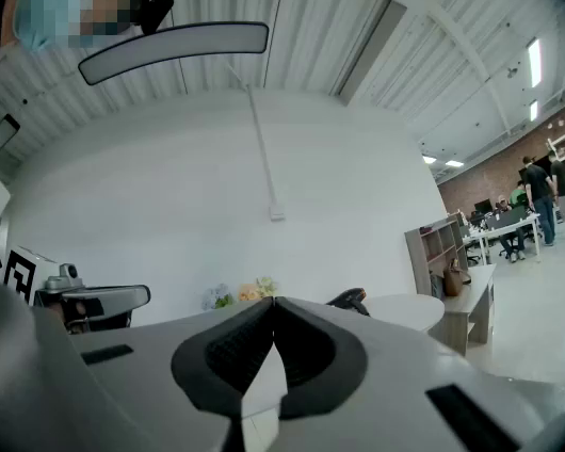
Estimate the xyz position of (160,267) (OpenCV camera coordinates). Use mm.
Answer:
(-661, 233, 733)

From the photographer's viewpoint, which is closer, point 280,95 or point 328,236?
point 328,236

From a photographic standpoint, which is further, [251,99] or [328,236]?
[251,99]

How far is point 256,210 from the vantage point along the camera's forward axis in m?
0.942

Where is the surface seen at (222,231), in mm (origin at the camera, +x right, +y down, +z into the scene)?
(-337, 35, 864)

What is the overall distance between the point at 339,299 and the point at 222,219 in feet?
2.487

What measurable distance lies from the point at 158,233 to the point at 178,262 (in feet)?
0.688

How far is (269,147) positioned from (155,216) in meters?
0.884

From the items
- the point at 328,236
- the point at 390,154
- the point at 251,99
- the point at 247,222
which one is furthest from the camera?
the point at 390,154

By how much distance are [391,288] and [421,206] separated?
930mm

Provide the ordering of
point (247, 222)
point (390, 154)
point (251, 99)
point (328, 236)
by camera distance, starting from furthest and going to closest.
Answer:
point (390, 154)
point (251, 99)
point (328, 236)
point (247, 222)

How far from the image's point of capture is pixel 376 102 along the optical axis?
1606 millimetres

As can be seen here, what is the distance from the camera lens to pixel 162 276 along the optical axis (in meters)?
0.724

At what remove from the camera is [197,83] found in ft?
3.402

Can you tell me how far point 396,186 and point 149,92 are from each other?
96.35 inches

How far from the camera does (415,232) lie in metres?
1.085

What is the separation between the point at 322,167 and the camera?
1138mm

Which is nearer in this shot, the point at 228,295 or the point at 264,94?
the point at 228,295

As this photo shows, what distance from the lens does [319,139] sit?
1.215 metres

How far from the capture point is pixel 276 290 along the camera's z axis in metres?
0.859

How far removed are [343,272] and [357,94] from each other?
1764mm

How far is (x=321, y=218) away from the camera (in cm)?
103.2

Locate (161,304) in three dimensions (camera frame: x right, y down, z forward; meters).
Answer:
(-0.640, 0.431, 0.688)
